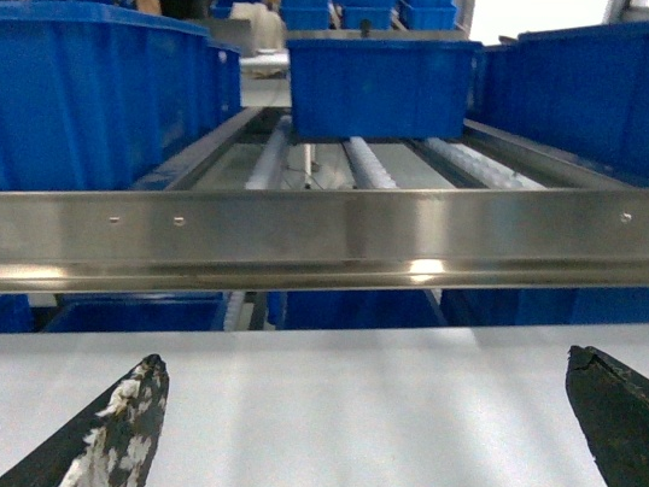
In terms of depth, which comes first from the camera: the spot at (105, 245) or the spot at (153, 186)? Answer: Looks like the spot at (105, 245).
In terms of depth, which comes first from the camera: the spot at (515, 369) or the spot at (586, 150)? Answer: Looks like the spot at (515, 369).
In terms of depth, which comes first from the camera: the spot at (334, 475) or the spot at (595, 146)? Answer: Looks like the spot at (334, 475).
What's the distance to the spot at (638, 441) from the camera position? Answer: 80 mm or so.
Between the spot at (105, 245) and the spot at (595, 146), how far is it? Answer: Approximately 638 mm.
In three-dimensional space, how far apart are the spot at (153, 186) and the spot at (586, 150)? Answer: It comes to 597 mm.
